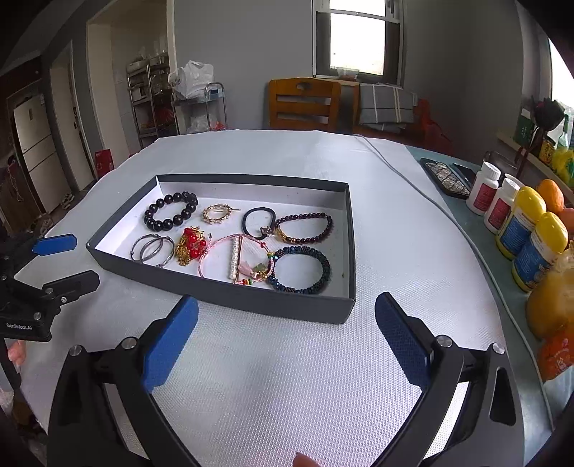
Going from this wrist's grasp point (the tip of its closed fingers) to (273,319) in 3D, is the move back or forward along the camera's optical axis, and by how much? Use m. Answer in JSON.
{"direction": "forward", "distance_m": 0.046}

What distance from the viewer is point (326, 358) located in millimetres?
148

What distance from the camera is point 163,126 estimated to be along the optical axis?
2.013 metres

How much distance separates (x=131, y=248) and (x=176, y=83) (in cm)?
119.3

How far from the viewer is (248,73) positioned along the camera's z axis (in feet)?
3.382

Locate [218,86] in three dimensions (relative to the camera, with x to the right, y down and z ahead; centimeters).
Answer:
(-38.3, -86.6, 102.0)

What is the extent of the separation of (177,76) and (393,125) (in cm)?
120.8

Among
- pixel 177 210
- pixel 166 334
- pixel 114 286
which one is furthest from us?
pixel 177 210

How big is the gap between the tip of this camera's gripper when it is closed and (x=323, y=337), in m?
0.063

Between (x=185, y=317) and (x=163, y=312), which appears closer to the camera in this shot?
(x=185, y=317)

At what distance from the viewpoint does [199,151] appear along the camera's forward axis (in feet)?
1.585

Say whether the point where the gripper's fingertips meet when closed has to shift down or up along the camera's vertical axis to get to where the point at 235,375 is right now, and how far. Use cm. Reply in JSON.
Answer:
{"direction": "down", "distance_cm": 6.8}

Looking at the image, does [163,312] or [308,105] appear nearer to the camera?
[163,312]

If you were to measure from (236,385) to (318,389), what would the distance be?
5.9cm

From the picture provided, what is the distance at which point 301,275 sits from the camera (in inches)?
8.13

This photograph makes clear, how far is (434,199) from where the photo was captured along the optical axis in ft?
1.031

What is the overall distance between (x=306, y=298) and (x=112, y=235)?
259 mm

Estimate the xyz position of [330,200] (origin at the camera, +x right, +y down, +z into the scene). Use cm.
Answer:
(6.0, -4.5, 27.9)

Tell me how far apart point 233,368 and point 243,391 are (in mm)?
20

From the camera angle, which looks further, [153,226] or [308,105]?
[308,105]

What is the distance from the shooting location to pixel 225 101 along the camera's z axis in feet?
3.761

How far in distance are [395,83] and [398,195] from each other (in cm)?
118.9

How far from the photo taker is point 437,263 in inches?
8.38

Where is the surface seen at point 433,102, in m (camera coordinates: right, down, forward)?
(0.816, -0.733, 0.838)

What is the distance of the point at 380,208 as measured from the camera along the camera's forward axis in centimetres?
29.2

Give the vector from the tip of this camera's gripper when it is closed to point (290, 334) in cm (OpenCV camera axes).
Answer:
(0.3, 4.3, 3.6)

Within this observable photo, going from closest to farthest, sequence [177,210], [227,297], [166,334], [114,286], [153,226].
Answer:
[166,334]
[227,297]
[114,286]
[153,226]
[177,210]
